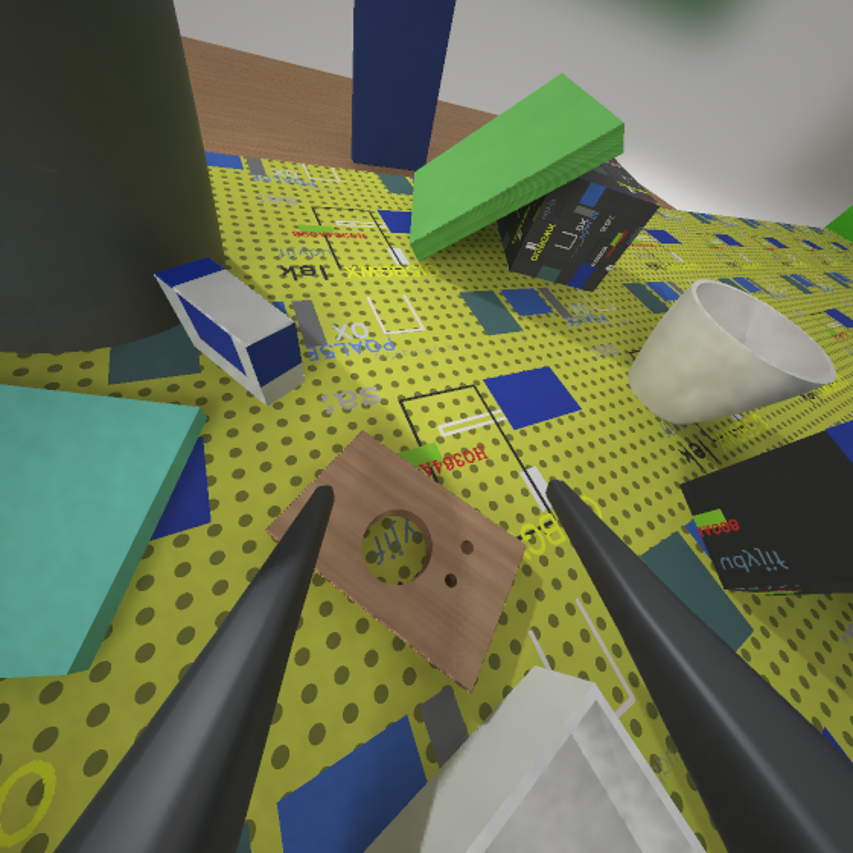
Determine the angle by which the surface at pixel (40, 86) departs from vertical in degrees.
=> 6
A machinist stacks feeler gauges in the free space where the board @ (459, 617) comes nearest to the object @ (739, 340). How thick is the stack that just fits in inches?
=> 6.1
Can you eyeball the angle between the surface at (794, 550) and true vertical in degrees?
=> 0
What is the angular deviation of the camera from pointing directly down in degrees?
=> 35
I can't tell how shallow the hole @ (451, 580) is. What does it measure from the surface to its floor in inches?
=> 0.3
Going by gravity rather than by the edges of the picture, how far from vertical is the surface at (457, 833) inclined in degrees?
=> 0
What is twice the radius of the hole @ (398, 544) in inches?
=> 1.1
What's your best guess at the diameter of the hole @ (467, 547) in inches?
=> 0.2
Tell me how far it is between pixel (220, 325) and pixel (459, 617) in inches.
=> 5.7
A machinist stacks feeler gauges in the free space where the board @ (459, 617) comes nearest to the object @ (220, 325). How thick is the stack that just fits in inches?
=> 1.8
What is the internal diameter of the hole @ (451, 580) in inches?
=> 0.2
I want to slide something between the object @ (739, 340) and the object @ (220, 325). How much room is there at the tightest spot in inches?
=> 8.7
